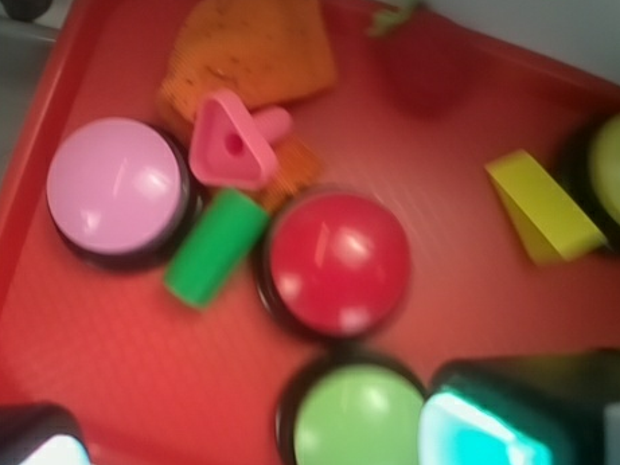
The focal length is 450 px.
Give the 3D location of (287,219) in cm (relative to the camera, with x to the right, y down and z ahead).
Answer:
(-1.1, -0.7, 22.4)

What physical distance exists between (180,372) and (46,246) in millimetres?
106

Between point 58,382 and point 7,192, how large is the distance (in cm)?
10.9

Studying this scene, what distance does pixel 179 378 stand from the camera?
0.761ft

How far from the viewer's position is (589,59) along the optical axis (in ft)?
0.894

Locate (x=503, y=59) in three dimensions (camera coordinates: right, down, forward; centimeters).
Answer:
(11.5, -10.3, 27.7)

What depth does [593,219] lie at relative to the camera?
26.2 cm

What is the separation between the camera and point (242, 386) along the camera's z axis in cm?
23.5

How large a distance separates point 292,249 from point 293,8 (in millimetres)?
131

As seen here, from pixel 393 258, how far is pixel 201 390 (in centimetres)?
12.4

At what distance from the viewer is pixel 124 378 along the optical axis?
0.229m

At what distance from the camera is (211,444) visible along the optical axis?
0.745 feet

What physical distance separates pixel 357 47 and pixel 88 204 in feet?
0.596

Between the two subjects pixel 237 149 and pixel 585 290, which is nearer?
pixel 237 149

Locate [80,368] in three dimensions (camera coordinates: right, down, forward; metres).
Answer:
(-0.127, 0.075, 0.227)

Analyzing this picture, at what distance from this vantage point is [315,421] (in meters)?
0.209

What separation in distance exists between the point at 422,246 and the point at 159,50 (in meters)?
0.196

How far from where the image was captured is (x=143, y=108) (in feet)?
0.853

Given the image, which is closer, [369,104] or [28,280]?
[28,280]

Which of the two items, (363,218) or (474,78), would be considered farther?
(474,78)

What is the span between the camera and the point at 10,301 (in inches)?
9.06
